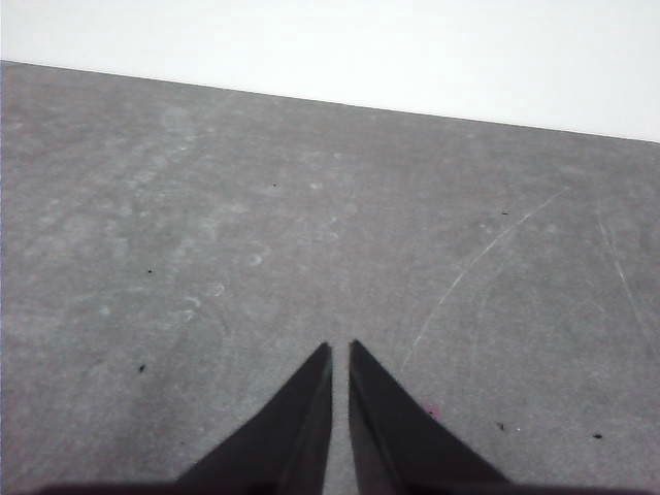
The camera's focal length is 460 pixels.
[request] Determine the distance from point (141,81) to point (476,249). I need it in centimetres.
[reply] 54 centimetres
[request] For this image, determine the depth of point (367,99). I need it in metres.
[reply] 0.69 metres
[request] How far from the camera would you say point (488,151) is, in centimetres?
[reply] 60 centimetres
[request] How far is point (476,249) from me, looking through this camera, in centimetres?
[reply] 40 centimetres
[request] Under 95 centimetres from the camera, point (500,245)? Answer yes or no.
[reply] Yes
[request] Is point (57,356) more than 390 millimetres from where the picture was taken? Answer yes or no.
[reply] No
